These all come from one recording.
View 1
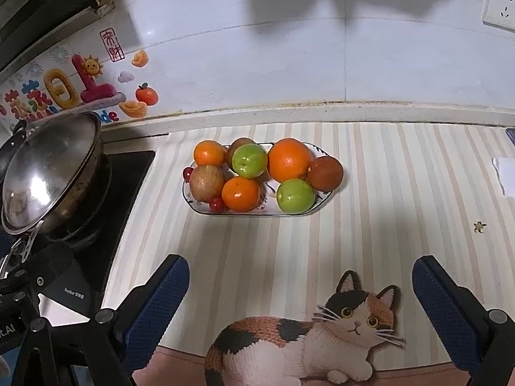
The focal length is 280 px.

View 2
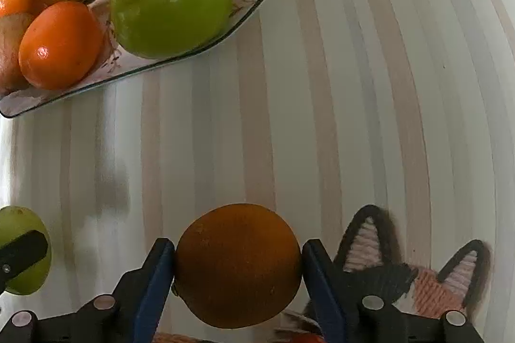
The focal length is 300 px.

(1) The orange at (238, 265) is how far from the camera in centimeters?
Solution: 9.3 centimetres
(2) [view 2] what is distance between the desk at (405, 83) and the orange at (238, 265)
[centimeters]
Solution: 12.4 centimetres
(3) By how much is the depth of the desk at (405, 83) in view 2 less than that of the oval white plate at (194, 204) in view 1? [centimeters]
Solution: 32.0 centimetres
